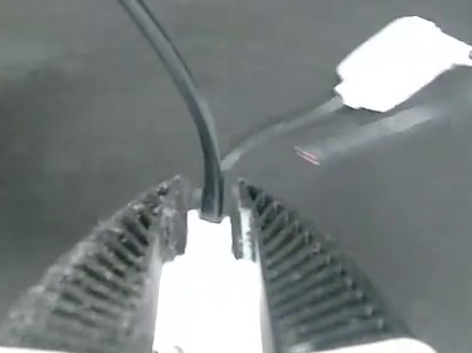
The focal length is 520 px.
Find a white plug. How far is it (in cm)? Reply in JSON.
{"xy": [402, 59], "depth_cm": 29.6}
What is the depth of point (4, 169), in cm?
24.6
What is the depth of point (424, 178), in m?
0.313
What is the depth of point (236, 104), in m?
0.275
